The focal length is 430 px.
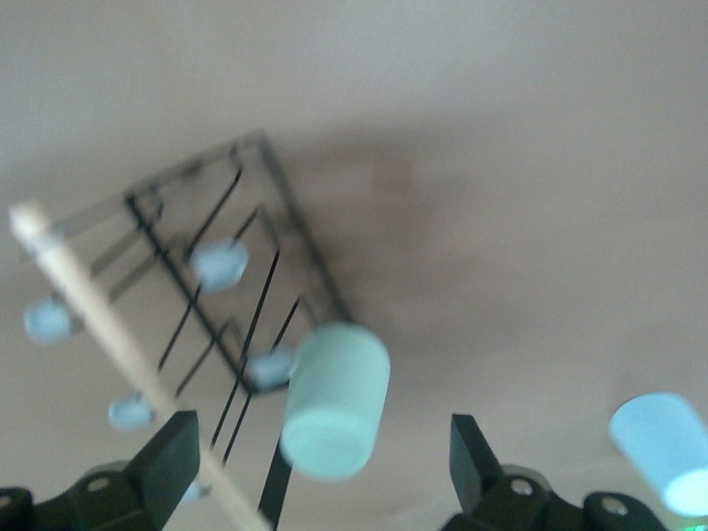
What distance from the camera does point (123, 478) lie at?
11.0 cm

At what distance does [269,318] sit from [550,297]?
0.840ft

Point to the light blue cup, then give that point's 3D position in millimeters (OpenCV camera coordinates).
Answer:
(667,448), at (270, 157, 368)

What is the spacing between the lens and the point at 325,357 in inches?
11.54

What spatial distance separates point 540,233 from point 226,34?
0.944 feet

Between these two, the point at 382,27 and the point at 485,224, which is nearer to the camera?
the point at 382,27

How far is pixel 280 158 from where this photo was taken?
13.44 inches

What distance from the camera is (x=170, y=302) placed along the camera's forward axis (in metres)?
0.404

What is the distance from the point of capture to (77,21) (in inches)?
12.13

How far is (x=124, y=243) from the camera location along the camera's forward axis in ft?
1.248

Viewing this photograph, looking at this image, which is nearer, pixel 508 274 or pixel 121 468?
pixel 121 468

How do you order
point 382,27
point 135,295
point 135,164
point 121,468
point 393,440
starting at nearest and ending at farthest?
1. point 121,468
2. point 382,27
3. point 135,164
4. point 135,295
5. point 393,440

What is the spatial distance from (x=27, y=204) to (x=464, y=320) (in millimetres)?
401

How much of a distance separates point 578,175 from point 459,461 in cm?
27.8

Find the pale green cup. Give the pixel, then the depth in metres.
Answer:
(335, 401), 0.262 metres

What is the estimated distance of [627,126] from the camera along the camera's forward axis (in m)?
0.316

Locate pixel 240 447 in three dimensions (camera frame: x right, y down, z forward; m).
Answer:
(-0.130, 0.202, 0.478)

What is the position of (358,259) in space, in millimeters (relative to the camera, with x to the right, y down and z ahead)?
(2, -7, 373)

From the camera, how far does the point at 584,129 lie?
0.319m
